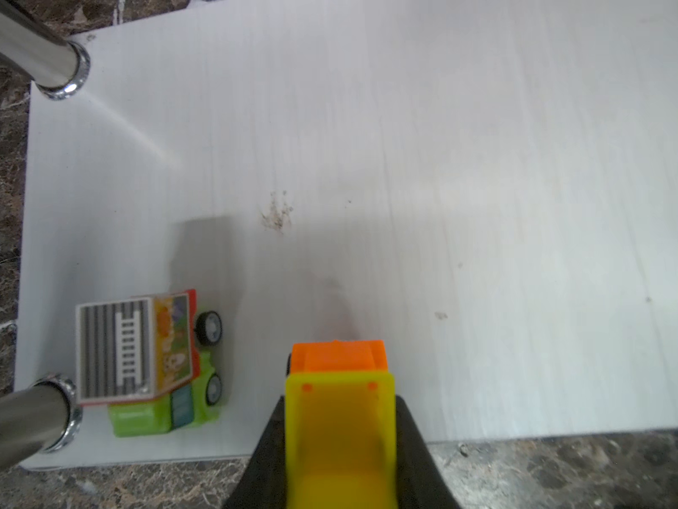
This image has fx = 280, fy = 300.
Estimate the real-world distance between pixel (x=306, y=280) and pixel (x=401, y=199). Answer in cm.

It's about 5.1 centimeters.

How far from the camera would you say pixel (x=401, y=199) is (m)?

It's roughly 0.119 meters from the lens.

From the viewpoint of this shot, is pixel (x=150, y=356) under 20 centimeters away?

Yes

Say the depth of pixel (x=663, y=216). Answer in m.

Somewhere near 0.104 meters.

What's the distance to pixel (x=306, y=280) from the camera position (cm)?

About 12.1 centimeters from the camera.

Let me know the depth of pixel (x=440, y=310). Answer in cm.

Close to 11.2 centimeters.

